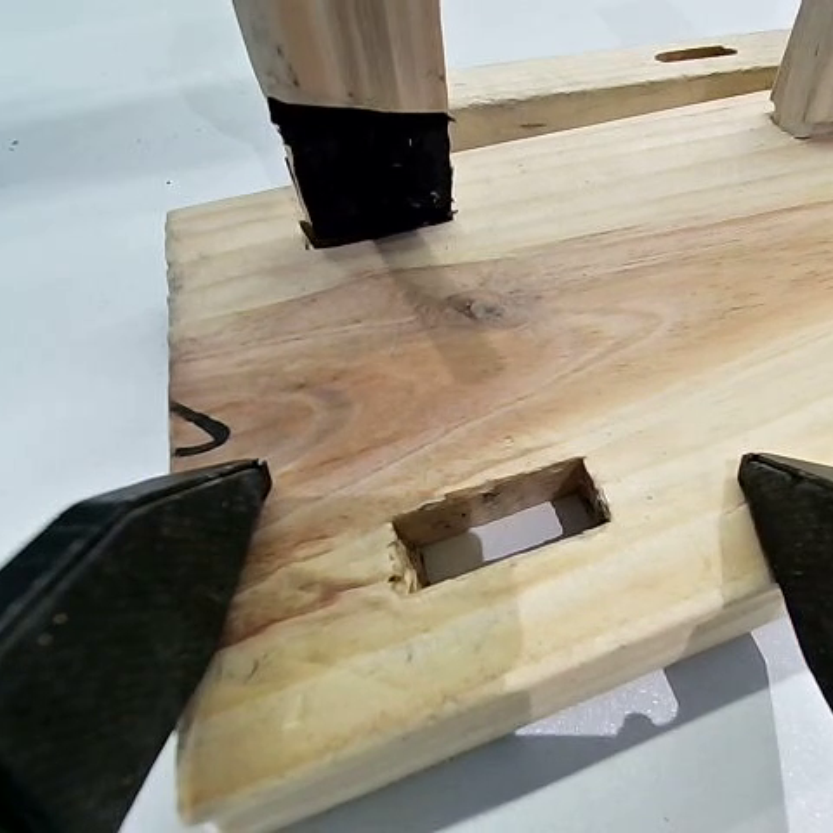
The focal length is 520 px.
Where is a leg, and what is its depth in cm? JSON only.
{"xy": [351, 70], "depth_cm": 11.8}
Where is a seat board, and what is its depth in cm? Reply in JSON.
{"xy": [609, 347], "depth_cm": 11.4}
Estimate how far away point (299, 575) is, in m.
0.09
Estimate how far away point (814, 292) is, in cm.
12.3
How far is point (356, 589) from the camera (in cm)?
8.4
